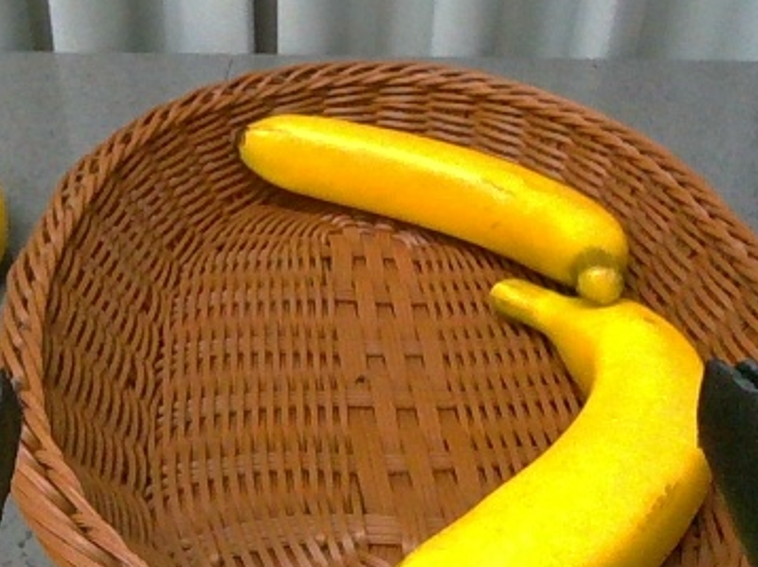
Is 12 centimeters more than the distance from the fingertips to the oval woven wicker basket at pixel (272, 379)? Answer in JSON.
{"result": false}
